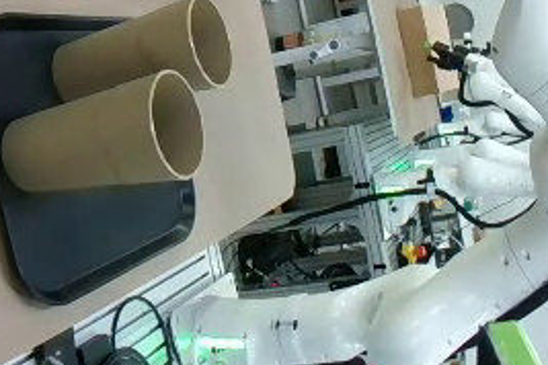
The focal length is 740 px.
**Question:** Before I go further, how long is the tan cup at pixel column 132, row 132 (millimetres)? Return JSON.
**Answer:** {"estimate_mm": 171}

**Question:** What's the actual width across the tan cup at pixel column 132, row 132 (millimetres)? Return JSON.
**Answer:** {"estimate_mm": 73}

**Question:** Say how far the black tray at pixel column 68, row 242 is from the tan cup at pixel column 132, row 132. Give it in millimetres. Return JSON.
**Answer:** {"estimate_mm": 181}

